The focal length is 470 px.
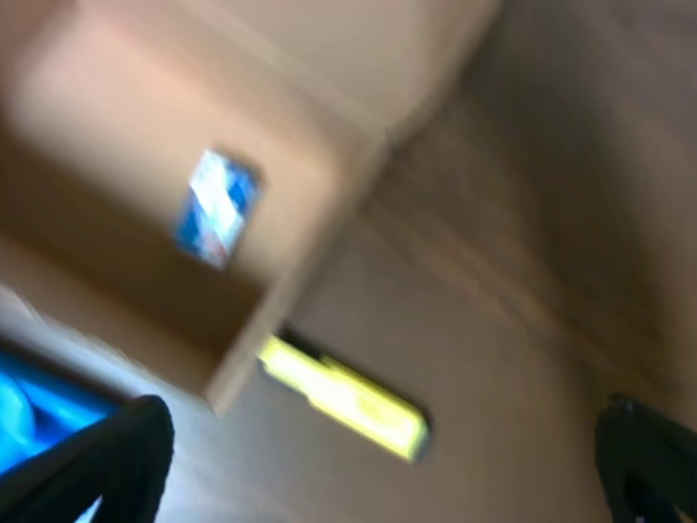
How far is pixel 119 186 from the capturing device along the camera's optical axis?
0.912ft

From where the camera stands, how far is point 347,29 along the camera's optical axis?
0.674 feet

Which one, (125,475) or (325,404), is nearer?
(125,475)

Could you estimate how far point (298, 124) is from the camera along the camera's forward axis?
23.9 centimetres

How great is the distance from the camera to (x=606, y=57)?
334 millimetres

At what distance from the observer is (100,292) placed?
27.3 cm

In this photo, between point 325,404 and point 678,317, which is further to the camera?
point 678,317

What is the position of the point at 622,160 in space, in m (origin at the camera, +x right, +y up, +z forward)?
(0.203, 0.075, 0.334)

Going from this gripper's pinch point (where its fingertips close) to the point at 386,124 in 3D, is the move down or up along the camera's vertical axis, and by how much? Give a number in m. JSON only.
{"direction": "up", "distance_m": 0.094}

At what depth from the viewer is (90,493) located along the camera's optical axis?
74 mm

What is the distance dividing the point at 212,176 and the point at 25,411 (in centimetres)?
15.6

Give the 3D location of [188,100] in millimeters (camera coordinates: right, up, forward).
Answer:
(-95, 95, 285)

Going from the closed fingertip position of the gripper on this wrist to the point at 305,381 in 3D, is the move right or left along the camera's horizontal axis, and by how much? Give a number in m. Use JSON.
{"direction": "left", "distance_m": 0.031}

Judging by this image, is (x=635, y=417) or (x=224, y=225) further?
(x=224, y=225)

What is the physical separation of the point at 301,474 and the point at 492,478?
129 millimetres

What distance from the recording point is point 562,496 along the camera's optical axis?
320mm

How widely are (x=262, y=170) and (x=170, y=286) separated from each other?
0.087 meters

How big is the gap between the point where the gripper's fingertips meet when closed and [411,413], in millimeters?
213

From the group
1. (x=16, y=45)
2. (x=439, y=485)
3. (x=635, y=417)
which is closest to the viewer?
(x=635, y=417)

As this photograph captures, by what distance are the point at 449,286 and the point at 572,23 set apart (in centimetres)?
21.4

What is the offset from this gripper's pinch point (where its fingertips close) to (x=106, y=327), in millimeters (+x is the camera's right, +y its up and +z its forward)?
(-114, 5, 123)

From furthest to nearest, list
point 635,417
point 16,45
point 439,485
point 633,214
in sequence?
point 633,214
point 439,485
point 16,45
point 635,417

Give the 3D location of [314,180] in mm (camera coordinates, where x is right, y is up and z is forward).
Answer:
(-21, 50, 295)

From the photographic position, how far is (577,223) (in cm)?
32.7

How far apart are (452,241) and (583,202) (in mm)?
105

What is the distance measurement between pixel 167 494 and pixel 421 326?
0.181 m

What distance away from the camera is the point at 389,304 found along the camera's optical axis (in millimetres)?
303
